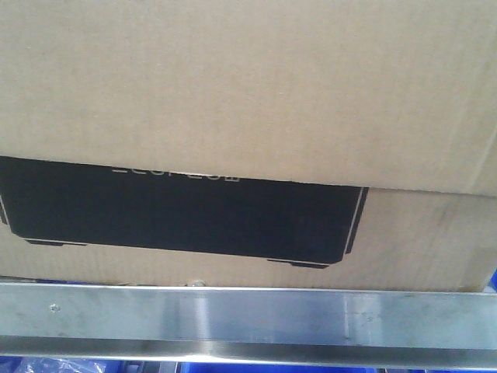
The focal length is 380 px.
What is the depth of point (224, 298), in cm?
30.3
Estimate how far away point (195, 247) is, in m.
0.282
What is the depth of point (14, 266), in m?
0.301
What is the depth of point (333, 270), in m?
0.289
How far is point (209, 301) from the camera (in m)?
0.306
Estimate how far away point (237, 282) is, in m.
0.299
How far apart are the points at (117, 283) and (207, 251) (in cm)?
8.2
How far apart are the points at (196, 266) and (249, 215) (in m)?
0.063
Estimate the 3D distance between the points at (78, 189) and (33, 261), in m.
0.084
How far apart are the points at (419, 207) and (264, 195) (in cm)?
10.4
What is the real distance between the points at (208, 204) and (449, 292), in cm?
19.6
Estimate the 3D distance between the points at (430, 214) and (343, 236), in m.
0.059
